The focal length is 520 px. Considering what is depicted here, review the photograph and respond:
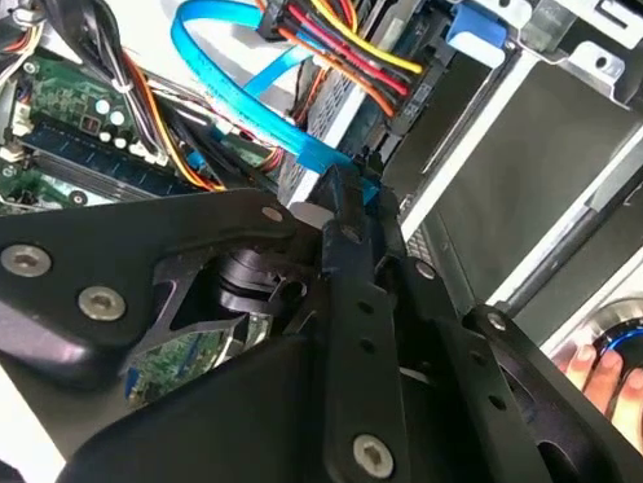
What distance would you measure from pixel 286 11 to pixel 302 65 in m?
0.12

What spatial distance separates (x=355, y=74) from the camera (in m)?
0.15

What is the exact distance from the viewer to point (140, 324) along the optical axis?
70mm

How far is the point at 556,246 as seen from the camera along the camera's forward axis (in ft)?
0.57

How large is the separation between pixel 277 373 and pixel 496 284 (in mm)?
175

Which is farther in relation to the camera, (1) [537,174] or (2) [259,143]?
(2) [259,143]

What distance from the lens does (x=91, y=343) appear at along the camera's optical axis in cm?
6.4

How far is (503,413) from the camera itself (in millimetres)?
82

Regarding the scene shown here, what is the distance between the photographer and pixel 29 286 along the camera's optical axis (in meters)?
0.07

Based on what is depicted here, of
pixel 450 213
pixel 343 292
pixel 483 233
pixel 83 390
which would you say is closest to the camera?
pixel 83 390

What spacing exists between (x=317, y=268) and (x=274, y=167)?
162 mm

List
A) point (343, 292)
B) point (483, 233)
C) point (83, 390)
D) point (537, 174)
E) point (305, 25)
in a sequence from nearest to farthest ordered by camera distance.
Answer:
point (83, 390), point (343, 292), point (305, 25), point (537, 174), point (483, 233)

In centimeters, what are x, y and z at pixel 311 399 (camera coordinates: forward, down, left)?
(7.3, 2.2, 0.1)

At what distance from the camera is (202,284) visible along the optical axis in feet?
0.35

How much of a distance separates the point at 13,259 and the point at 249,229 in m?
0.04

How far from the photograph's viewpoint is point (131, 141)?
301mm

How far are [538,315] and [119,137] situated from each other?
24.2cm

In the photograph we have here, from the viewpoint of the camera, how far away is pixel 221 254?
0.10m

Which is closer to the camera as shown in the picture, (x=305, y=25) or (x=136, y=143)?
(x=305, y=25)

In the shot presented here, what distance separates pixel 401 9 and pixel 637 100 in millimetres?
73

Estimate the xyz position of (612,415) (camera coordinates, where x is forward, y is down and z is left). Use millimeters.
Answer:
(395, 134, -225)

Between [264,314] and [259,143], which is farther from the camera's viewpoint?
[259,143]

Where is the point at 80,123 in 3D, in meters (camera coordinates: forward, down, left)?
(0.295, -0.068, 0.139)
